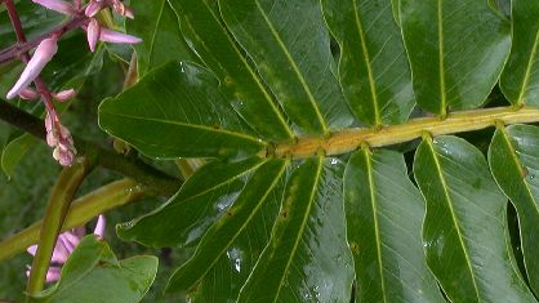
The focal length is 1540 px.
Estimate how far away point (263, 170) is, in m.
1.046
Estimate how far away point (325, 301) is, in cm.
105.7
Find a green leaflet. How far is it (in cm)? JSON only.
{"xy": [393, 277], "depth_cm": 103.3}
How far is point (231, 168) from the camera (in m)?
1.044
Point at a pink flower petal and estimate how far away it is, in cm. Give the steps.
Location: (35, 65)
Edges: (9, 99), (56, 36)
Span in pixels = sqrt((56 - 9)^2 + (99 - 36)^2) = 79 px
Actual span ≈ 5.0 cm
Distance = focal length * actual span / span in pixels = 1540 * 5.0 / 79 = 97.5 cm
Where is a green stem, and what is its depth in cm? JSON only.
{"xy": [450, 128], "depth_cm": 104.2}
